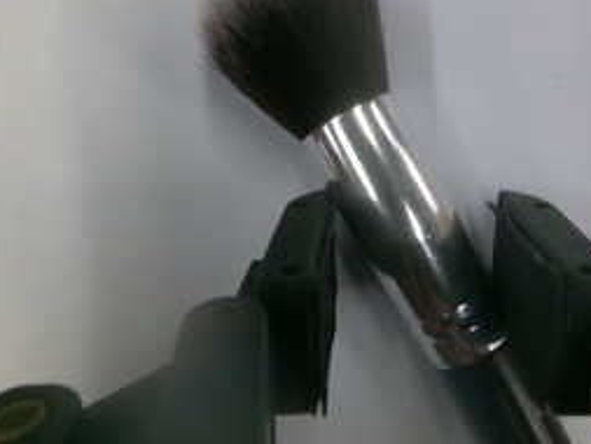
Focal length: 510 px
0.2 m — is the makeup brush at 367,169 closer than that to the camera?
Yes
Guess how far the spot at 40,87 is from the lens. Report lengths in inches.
That's 4.7 in.
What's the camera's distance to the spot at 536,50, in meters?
The camera is 0.102 m from the spot at 536,50.
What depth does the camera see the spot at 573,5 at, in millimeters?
100 mm, roughly.
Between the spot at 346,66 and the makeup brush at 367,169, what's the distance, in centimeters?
It's about 1.7 cm.
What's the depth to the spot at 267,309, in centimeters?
Its depth is about 6.9 cm.
